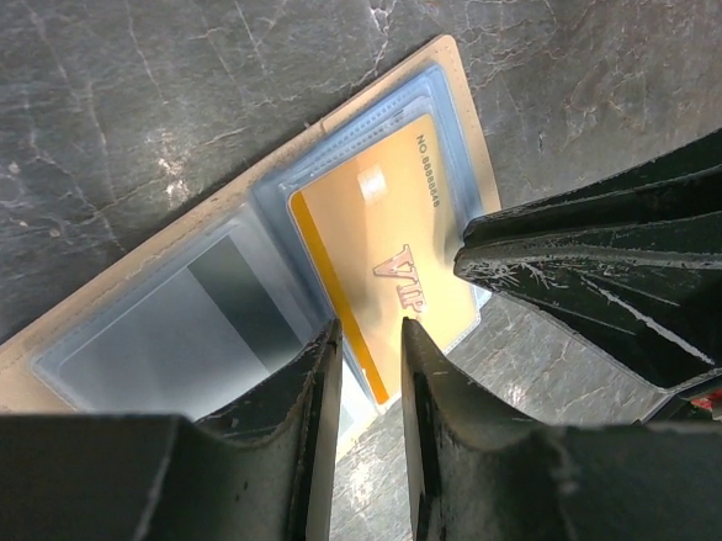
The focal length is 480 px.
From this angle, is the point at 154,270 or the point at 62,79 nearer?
the point at 62,79

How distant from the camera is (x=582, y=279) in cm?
14.5

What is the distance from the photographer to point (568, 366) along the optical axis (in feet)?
0.92

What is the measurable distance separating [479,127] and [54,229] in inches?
5.48

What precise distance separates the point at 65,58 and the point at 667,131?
0.30 metres

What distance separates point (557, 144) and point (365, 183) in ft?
0.36

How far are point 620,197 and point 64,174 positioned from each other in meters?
0.14

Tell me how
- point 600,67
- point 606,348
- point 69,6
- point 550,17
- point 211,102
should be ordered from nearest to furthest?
1. point 69,6
2. point 211,102
3. point 606,348
4. point 550,17
5. point 600,67

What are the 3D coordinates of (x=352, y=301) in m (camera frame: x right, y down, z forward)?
(-0.003, 0.010, 0.163)

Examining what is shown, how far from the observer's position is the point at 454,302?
19.5 cm

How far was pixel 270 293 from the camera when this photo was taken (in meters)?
0.14

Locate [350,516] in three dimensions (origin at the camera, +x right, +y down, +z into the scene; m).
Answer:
(-0.004, 0.100, 0.194)

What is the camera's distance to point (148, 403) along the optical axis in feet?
0.42

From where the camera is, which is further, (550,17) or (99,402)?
(550,17)

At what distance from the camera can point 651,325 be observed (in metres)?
0.15

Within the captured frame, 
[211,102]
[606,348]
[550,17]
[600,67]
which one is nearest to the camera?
[211,102]

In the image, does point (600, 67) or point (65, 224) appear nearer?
point (65, 224)

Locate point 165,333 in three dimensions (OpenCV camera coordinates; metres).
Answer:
(-0.051, 0.016, 0.127)

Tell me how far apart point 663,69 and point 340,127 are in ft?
0.71

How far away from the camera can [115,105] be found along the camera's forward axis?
0.11m

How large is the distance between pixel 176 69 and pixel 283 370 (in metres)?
0.07

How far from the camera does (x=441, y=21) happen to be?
15.4 centimetres

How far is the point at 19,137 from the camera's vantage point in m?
0.10
